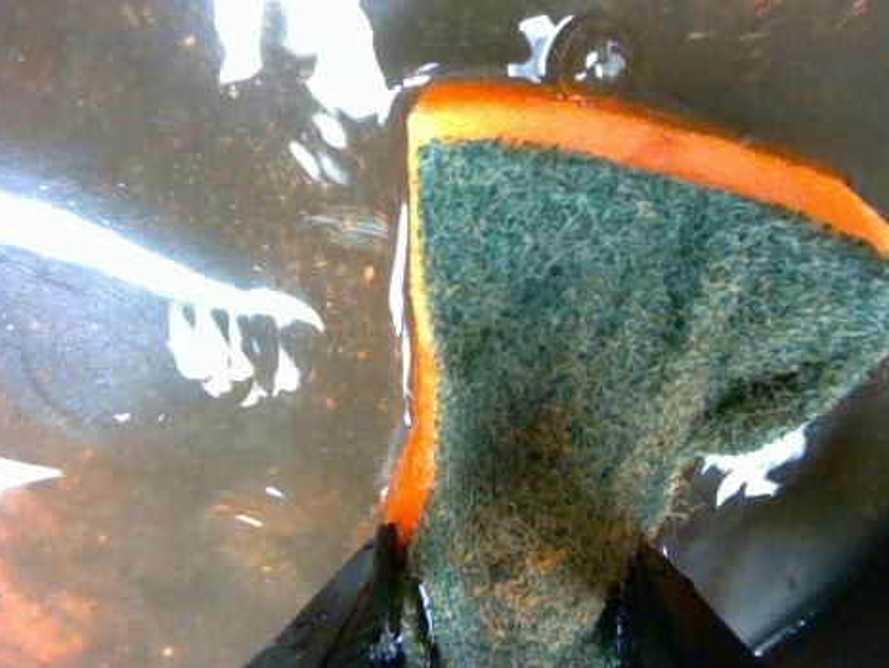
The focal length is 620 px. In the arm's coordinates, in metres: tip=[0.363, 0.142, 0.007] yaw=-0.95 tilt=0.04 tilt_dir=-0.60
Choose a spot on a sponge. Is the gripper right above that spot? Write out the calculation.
Sponge: pixel (666, 289)
Spot straight below the gripper: (505, 566)
Offset right in the image ~ 0.019 m
Offset up in the image ~ 0.045 m
Image right, in the arm's axes = (cos(yaw), sin(yaw)) = (cos(-0.95), sin(-0.95)) = (0.582, -0.813)
Image up, in the arm's axes = (-sin(yaw), cos(yaw)) = (0.813, 0.582)
Move = offset right * image right + offset up * image up = 0.019 * (0.582, -0.813) + 0.045 * (0.813, 0.582) = (0.048, 0.011) m
Target = tip + move = (0.363, 0.142) + (0.048, 0.011) = (0.411, 0.153) m
Length of the move = sqrt(0.048**2 + 0.011**2) = 0.049 m
Lined up (within 0.02 m)? 0.049 >= 0.02, so no
